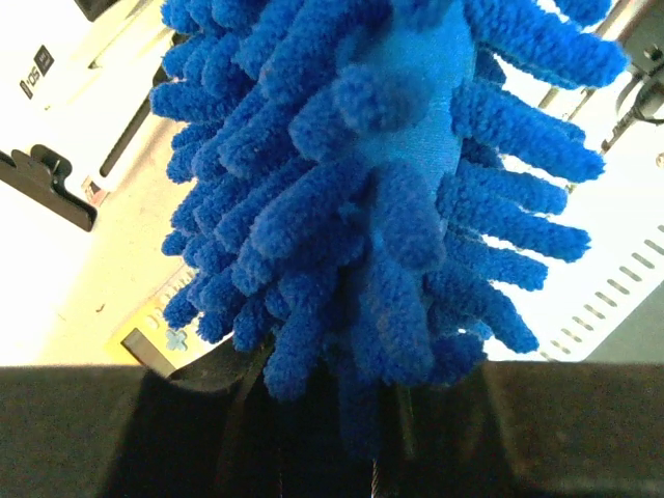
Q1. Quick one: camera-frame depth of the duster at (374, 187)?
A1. About 7.4 cm.

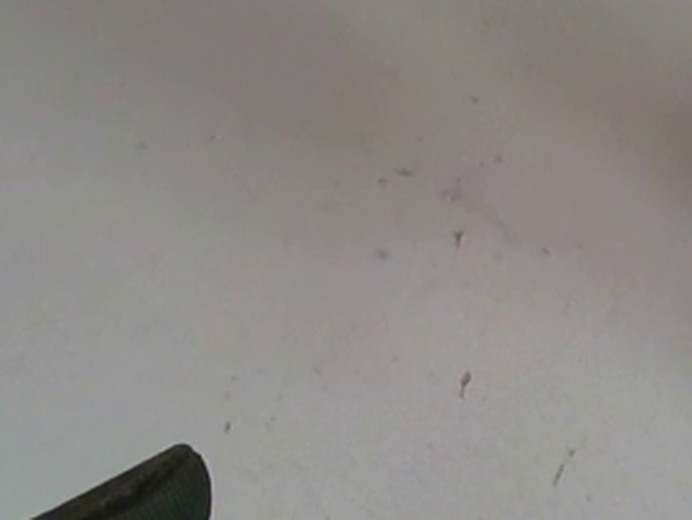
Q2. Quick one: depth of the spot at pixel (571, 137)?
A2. About 43.4 cm.

